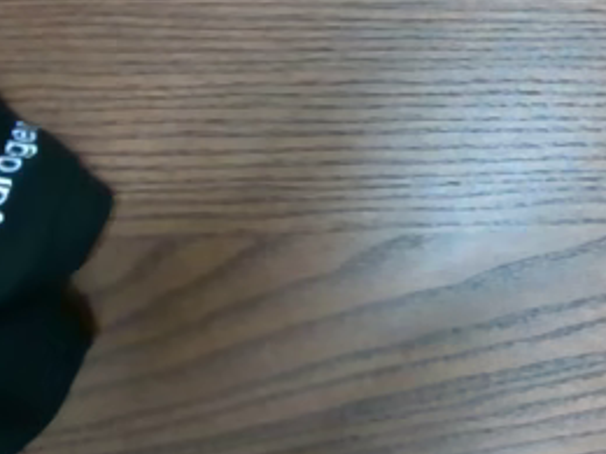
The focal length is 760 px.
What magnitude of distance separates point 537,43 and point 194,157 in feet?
0.410

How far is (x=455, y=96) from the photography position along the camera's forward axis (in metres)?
0.260

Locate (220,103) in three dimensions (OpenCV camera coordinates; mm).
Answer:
(-27, -42, 266)

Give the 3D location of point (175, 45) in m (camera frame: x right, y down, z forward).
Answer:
(-0.042, -0.062, 0.268)

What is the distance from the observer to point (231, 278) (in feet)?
0.874

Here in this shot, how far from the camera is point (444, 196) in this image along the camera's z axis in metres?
0.260

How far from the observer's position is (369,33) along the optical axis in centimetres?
26.2

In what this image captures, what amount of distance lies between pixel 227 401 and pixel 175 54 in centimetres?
12.0

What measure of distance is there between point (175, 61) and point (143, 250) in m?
0.065

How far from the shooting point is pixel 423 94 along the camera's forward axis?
0.855 ft

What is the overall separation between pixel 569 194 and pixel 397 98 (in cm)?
6.9

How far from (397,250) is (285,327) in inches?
1.84

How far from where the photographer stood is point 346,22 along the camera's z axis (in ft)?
0.861

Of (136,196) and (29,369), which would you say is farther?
(136,196)

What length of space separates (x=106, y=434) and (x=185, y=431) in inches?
1.06

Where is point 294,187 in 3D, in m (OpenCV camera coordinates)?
(-0.002, -0.014, 0.265)

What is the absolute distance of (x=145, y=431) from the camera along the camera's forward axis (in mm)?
269

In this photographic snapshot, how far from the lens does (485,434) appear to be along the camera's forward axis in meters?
0.259

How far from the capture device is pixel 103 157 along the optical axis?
0.885 ft
